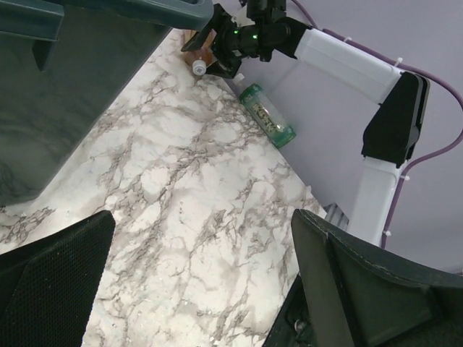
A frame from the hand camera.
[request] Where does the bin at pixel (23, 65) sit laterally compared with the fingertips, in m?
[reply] That's 0.099 meters to the left.
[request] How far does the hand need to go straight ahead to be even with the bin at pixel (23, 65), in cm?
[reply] Roughly 7.8 centimeters.
